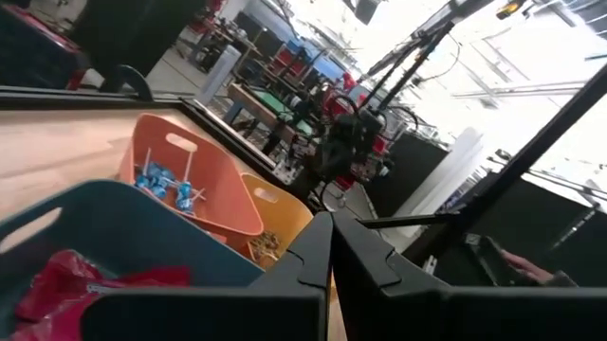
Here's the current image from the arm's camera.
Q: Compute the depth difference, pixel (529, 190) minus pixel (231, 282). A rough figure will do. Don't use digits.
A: Two hundred forty-three centimetres
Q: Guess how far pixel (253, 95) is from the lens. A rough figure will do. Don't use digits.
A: One hundred eighty-two centimetres
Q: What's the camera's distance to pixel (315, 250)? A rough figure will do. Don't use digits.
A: Seven centimetres
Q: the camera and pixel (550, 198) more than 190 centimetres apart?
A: Yes
